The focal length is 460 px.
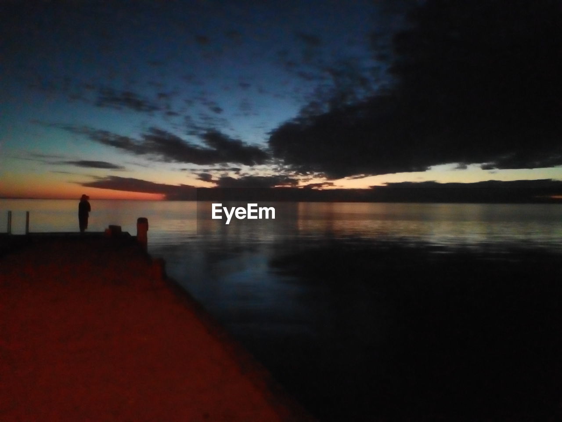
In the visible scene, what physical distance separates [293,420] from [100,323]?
4379 mm

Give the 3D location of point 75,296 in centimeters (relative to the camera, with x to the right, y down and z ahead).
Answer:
(-423, 175, 941)

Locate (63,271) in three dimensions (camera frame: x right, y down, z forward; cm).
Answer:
(-577, 160, 1211)

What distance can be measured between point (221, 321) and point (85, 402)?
28.4ft

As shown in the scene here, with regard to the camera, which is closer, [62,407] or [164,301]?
[62,407]

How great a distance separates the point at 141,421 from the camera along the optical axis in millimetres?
4301

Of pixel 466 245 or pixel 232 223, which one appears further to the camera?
pixel 232 223

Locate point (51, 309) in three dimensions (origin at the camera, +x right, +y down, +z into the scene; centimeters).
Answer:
(-415, 178, 829)

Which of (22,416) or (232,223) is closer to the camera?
(22,416)

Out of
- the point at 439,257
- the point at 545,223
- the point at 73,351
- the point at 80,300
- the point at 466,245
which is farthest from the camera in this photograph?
the point at 545,223

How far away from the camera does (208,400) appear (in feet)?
15.5

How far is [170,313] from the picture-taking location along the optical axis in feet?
27.0

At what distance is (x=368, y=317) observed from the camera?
13.7 m

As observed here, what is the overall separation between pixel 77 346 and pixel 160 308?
2.31 metres

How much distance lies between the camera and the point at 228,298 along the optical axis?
16328mm

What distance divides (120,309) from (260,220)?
6394 cm

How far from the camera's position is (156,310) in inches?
332

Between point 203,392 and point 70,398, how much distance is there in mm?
1358

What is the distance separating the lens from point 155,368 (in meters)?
5.59

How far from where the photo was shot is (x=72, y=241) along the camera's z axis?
62.6 feet

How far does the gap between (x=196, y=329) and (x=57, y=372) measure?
7.59ft

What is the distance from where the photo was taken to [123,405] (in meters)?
4.61

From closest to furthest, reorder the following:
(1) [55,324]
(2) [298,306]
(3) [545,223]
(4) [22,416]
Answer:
1. (4) [22,416]
2. (1) [55,324]
3. (2) [298,306]
4. (3) [545,223]
